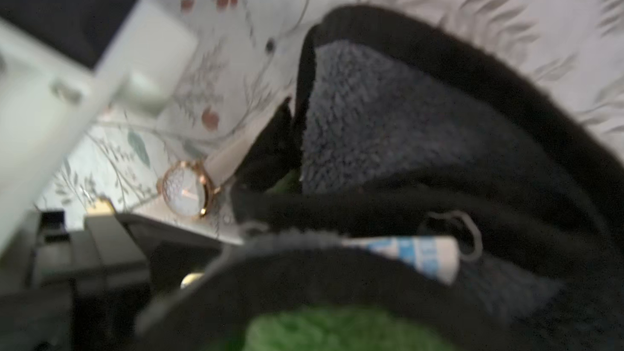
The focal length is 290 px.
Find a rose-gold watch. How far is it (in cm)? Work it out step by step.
Location: (187, 192)
Edges: (172, 166), (205, 215)
Apparent span = sqrt((205 - 172)^2 + (215 - 166)^2) = 59 px
Real span ≈ 3.4 cm
Distance = focal length * real span / apparent span = 290 * 3.4 / 59 = 16.7 cm
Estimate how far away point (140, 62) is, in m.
0.090
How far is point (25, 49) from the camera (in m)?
0.075
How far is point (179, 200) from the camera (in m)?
0.173
